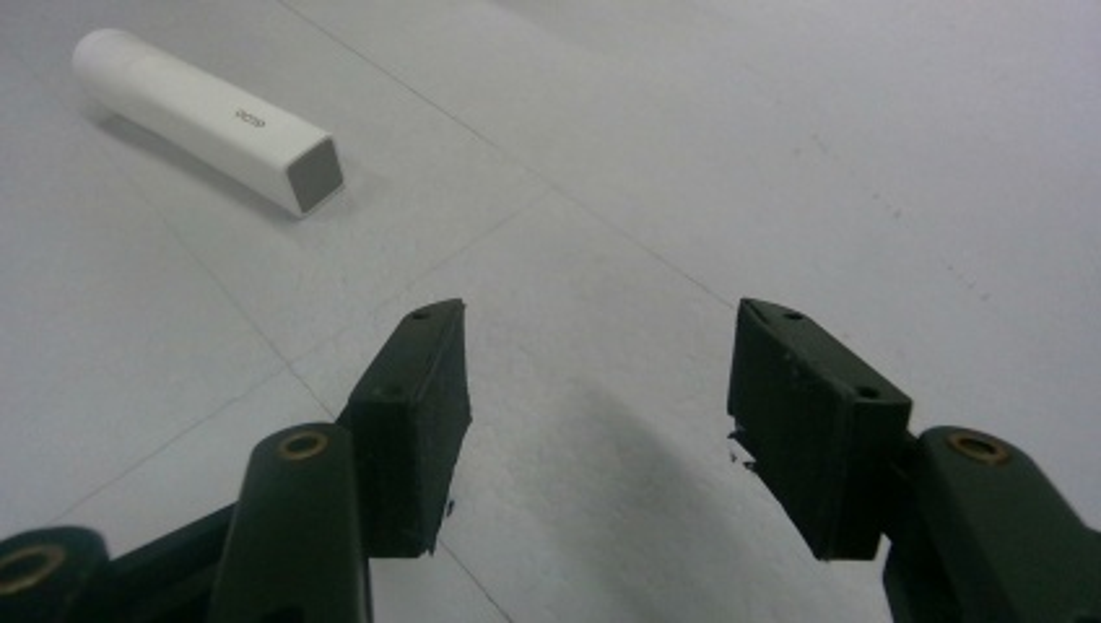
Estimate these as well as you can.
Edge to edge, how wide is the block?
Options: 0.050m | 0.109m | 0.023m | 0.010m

0.023m

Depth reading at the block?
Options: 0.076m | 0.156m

0.156m

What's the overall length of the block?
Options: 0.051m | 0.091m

0.091m

